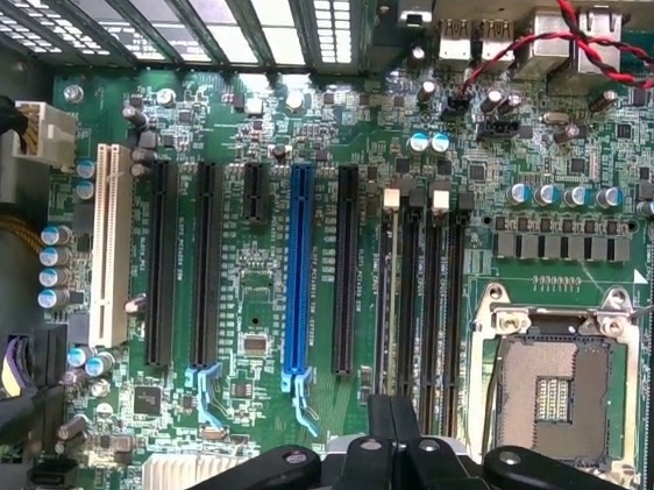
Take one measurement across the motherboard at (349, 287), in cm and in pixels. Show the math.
True size ≈ 26.9 cm
Edge pixels: (43, 292), (650, 284)
Apparent size = √((650 − 43)² + (292 − 284)²) = 607 px
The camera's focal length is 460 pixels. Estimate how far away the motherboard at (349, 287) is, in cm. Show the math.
Depth = focal length × true size ÷ apparent size = 460 × 26.9 ÷ 607 = 20.4 cm
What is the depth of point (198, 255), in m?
0.201
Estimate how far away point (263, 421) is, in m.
0.205
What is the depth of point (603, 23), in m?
0.177
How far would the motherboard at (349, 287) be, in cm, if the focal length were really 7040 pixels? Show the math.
Depth = focal length × true size ÷ apparent size = 7040 × 26.9 ÷ 607 = 312.0 cm
